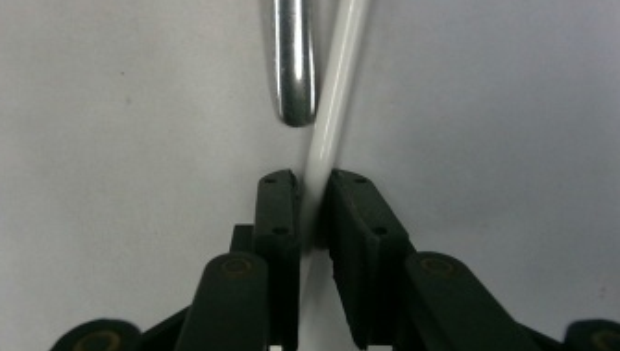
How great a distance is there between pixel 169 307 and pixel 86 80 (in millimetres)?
68

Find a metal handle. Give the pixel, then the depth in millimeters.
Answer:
(291, 45), 100 millimeters

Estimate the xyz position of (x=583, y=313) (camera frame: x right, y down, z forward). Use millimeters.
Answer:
(75, 38, 115)

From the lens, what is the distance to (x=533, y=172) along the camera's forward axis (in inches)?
4.25

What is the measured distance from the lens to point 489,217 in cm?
11.0

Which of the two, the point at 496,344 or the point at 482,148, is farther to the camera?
the point at 482,148

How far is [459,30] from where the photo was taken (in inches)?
3.98

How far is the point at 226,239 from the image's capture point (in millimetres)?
111

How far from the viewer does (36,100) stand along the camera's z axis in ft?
0.340

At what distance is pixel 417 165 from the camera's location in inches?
4.23

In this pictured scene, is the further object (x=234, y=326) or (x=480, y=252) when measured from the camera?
(x=480, y=252)

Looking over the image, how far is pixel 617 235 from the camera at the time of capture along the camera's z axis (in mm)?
111

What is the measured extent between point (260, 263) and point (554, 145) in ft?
0.276

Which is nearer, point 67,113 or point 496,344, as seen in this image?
point 496,344

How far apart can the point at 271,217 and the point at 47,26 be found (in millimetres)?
81

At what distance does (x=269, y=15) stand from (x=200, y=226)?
59 mm

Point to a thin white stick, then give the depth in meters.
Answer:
(330, 128), 0.105 meters

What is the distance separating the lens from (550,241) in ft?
0.366

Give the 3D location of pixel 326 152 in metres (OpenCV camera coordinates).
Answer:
(0.004, -0.006, 0.103)
